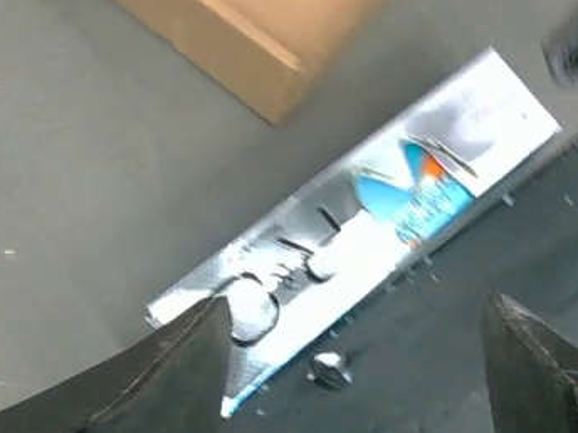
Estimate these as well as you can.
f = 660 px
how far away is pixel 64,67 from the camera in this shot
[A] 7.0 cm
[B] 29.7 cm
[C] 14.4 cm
B
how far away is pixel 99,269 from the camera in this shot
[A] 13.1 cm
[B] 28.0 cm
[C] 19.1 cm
B
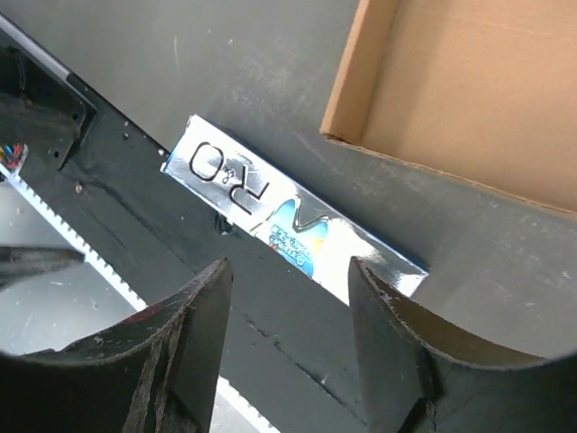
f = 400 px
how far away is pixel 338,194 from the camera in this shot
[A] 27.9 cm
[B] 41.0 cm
A
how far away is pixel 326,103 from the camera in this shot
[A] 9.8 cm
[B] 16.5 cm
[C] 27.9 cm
C
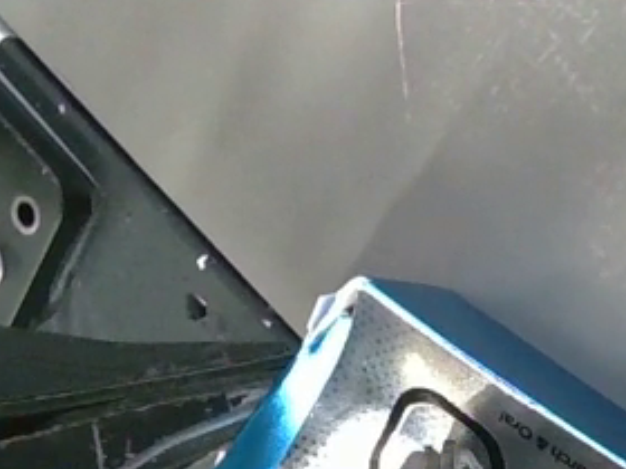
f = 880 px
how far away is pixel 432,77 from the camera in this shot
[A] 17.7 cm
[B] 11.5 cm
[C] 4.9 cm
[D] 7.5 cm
A
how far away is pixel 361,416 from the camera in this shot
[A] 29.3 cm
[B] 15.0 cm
B
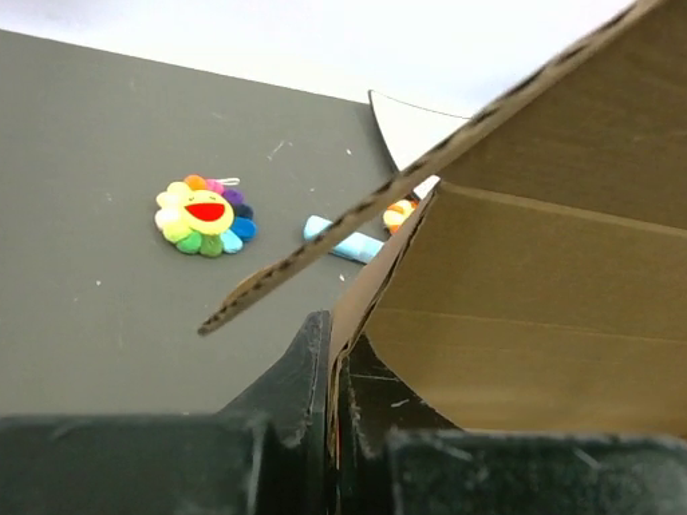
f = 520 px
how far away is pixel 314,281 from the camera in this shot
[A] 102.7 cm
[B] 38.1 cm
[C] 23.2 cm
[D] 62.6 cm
B
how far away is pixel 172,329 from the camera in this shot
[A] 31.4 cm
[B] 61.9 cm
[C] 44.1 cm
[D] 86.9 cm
A
